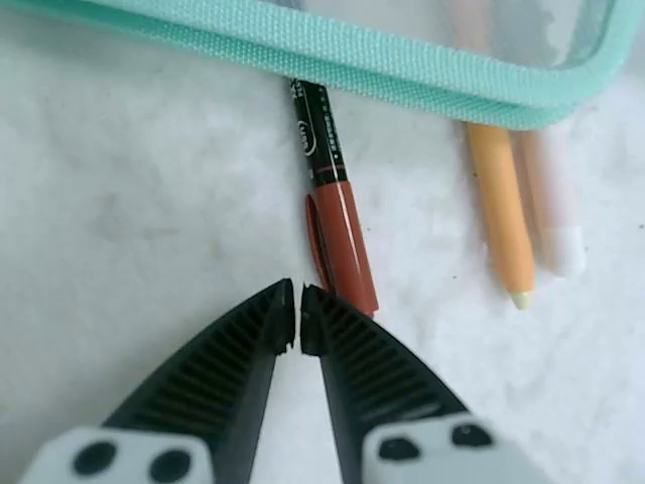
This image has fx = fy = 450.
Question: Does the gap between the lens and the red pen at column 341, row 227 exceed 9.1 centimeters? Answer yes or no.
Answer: yes

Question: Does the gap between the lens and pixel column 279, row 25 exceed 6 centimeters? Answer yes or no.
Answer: yes

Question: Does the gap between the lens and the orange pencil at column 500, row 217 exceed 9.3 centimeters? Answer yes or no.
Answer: yes

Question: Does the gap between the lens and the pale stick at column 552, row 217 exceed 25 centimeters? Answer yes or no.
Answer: no

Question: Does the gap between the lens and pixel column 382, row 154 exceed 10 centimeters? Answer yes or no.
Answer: yes

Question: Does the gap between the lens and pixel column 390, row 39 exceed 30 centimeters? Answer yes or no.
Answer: no

